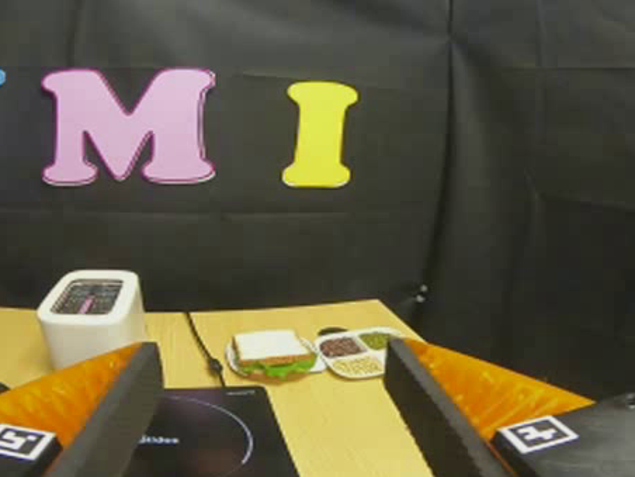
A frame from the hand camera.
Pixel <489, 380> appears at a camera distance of 4.3 in.
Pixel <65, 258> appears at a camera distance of 29.9 in.
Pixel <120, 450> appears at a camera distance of 3.6 in.
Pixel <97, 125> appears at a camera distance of 27.6 in.
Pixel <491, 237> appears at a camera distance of 34.8 in.
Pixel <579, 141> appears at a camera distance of 26.2 in.
